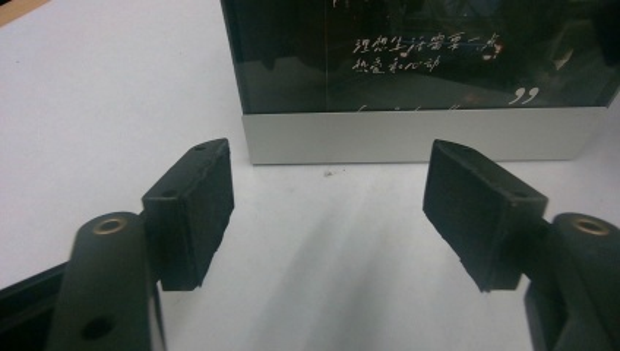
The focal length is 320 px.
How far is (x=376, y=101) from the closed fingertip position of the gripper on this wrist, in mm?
47

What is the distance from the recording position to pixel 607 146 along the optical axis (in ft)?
0.521

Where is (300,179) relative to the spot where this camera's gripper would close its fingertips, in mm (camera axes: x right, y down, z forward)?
(-9, 6, 49)

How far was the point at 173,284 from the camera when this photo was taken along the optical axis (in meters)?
0.076

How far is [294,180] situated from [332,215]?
2.7 centimetres

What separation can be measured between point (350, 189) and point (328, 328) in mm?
62

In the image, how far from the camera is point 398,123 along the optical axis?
0.145 meters

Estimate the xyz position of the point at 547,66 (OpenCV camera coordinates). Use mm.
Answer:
(95, -44, 125)

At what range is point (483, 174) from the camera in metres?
0.079

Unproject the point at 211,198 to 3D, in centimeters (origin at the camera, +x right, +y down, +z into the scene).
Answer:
(-2.7, 0.6, 8.6)

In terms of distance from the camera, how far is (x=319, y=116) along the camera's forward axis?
5.59 inches

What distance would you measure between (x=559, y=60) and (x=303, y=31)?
0.101m

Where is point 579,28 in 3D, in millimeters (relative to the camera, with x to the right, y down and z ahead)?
(99, -54, 116)

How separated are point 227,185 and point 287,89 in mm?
55

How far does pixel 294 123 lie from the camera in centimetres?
14.5

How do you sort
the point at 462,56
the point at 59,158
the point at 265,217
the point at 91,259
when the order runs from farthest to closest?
the point at 59,158
the point at 265,217
the point at 462,56
the point at 91,259

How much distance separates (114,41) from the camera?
235mm

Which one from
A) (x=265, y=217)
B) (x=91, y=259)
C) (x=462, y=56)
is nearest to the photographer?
(x=91, y=259)

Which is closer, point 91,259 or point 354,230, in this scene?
point 91,259

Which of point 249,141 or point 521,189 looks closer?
point 521,189

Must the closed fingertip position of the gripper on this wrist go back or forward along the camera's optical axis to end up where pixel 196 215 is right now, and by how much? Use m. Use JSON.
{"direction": "back", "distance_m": 0.030}

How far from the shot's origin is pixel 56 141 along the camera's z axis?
180mm

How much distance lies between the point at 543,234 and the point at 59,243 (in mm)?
182

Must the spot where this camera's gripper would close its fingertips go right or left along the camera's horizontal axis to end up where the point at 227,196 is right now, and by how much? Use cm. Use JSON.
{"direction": "left", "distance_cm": 3.0}

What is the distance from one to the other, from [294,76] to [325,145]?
38 millimetres

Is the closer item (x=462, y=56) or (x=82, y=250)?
(x=82, y=250)

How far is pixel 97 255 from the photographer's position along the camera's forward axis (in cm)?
6.3
